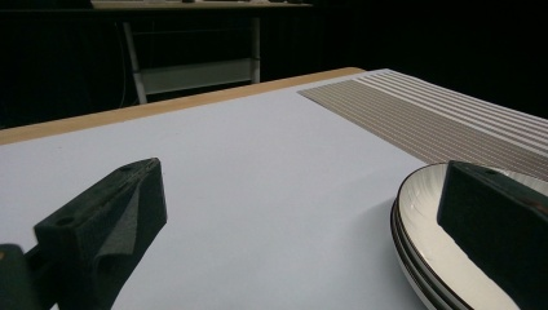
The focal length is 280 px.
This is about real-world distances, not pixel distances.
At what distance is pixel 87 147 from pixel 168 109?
0.142 m

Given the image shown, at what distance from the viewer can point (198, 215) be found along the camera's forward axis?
0.255m

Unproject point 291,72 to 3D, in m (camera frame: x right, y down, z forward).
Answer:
(0.130, -0.572, 1.958)

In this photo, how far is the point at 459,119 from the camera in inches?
17.56

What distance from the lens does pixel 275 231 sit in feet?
0.798

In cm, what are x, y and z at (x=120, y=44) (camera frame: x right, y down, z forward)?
(-78.7, -57.1, 143.8)

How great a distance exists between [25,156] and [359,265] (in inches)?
14.85

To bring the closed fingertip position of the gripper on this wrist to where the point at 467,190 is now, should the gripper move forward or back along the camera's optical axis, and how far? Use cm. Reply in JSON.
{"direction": "back", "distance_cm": 3.5}

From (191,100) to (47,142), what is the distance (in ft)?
0.708

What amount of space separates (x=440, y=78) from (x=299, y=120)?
704 millimetres

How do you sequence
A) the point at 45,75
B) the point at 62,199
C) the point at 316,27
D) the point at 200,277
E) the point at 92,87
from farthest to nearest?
the point at 316,27, the point at 92,87, the point at 45,75, the point at 62,199, the point at 200,277

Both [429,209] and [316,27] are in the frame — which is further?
[316,27]

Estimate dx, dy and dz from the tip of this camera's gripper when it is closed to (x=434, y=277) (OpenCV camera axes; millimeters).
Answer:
(87, 67, 55)

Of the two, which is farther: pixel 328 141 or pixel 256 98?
pixel 256 98

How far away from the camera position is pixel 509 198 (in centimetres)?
6.5

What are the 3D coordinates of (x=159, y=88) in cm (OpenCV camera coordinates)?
(-65.6, -38.4, 161.6)

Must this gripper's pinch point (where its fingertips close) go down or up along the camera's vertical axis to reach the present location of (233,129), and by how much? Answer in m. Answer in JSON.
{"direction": "up", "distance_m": 0.042}

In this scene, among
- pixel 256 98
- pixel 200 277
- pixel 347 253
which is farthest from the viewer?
pixel 256 98

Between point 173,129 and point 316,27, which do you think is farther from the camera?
point 316,27

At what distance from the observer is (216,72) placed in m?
1.728

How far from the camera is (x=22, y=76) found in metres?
1.295

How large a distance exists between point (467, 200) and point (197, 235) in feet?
0.671

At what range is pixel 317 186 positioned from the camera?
29.8cm

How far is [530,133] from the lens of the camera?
415mm

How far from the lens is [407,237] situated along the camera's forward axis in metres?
0.188

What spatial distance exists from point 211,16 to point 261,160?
0.919 m

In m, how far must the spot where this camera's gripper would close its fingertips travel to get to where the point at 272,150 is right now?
0.243
